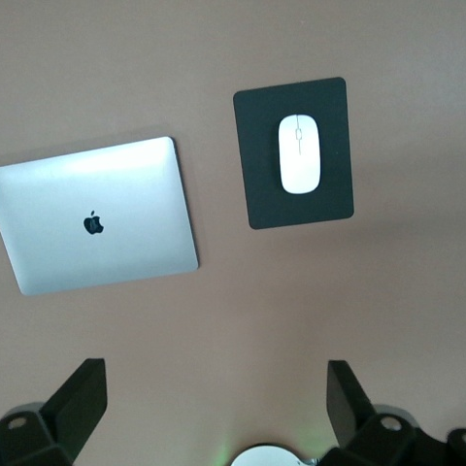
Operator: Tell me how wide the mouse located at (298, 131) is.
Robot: I'd say 5.8 cm.
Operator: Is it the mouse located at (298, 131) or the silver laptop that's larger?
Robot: That's the silver laptop.
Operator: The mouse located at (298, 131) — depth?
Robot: I'd say 53.5 cm.
